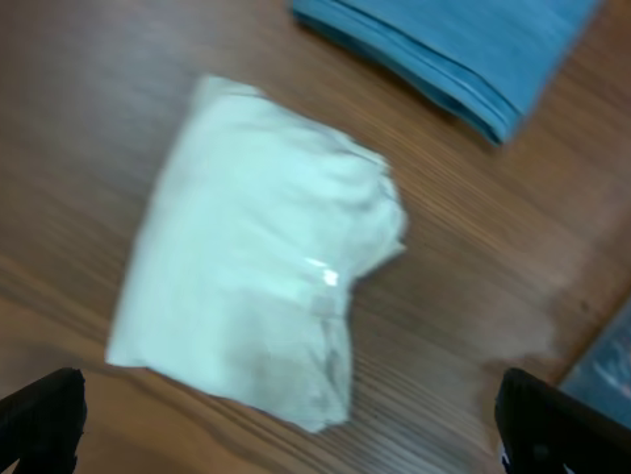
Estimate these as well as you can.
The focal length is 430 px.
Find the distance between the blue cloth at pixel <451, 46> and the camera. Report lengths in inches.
approx. 10.5 in
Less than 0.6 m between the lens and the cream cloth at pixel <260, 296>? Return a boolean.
true
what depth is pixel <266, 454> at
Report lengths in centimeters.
approx. 34.4 cm
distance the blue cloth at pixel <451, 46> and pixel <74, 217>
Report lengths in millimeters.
approx. 276 mm
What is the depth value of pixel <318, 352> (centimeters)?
approx. 26.5 cm
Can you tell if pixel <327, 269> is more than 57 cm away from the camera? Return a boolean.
false
